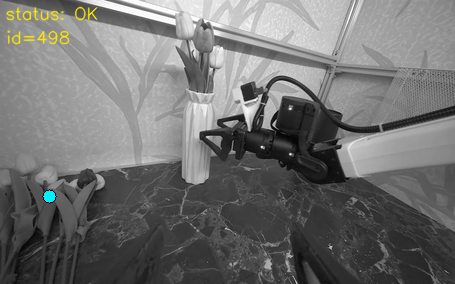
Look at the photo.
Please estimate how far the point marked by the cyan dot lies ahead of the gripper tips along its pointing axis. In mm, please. 177 mm
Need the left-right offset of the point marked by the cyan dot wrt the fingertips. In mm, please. 346 mm to the left
